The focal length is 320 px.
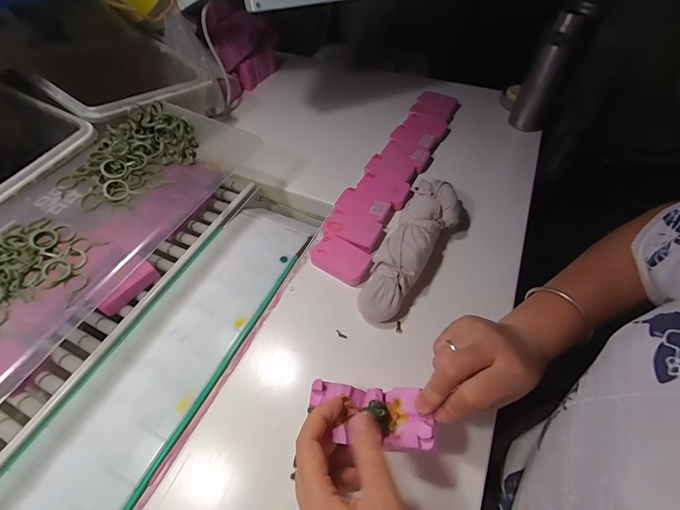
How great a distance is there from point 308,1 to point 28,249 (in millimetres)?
418

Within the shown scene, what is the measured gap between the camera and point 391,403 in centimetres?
27.8

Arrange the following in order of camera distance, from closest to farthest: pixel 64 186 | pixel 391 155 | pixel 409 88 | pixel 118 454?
1. pixel 118 454
2. pixel 64 186
3. pixel 391 155
4. pixel 409 88

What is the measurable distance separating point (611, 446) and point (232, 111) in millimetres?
708

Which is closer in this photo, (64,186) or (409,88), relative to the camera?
(64,186)

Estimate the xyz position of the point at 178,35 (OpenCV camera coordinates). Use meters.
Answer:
(-0.252, -0.342, 0.496)

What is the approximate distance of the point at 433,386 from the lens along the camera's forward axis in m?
0.242

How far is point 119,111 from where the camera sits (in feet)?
1.289

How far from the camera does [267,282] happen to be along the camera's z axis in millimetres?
386

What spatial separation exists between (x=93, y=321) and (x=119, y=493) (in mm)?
187

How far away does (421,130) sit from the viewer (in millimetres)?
556

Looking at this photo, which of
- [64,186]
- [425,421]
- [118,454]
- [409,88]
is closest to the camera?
[425,421]

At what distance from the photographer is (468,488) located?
26.9cm

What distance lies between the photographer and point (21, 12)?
1.399 feet

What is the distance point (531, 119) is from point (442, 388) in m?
0.562

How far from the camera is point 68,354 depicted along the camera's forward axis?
1.136ft

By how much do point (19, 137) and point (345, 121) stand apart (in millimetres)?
602

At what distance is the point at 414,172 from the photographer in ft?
1.604

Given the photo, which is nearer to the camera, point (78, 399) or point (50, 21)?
point (78, 399)

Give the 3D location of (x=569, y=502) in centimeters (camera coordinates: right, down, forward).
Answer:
(14.7, 15.8, 20.4)

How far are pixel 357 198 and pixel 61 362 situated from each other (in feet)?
1.293

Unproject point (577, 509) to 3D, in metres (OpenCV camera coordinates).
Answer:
(0.146, 0.157, 0.196)

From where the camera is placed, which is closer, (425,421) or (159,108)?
(425,421)
